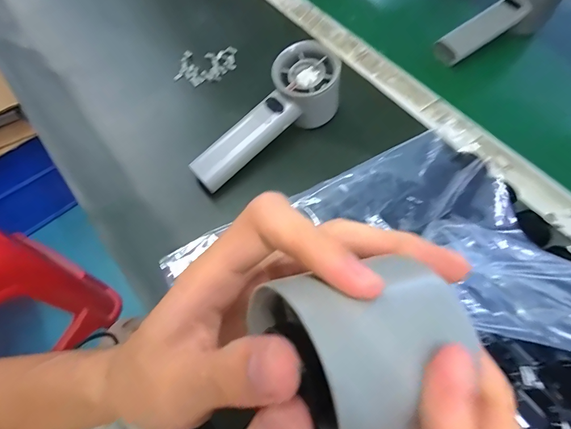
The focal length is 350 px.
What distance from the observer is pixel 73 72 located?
1.207 feet

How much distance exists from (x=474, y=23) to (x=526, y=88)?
0.13 metres

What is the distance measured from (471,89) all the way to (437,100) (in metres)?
0.16

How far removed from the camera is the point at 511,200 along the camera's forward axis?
298 millimetres

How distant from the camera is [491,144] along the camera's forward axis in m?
0.34

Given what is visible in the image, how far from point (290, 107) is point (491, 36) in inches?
10.22

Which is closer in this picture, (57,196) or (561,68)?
(561,68)

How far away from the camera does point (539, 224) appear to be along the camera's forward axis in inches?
11.59

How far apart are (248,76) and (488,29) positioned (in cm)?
26.9

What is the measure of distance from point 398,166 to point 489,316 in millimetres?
146

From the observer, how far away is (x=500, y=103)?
18.91 inches

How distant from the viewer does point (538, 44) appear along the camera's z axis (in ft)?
1.44

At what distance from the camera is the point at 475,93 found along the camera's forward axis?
48.8cm

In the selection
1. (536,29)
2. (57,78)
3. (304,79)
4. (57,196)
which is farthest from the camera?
(57,196)

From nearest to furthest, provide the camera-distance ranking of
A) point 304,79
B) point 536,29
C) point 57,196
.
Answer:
point 304,79 < point 536,29 < point 57,196

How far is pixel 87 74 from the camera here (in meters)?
0.37

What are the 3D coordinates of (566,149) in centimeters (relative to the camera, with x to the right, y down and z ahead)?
(34.4, -8.0, 44.9)

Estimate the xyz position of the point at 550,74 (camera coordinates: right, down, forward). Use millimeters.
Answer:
(324, -172, 444)

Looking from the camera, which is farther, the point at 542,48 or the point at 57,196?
the point at 57,196

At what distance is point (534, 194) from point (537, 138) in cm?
19.6

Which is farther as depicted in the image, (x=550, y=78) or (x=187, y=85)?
(x=550, y=78)

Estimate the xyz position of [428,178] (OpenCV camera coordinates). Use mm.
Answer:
(122, -31, 307)

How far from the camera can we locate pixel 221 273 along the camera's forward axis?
0.13m
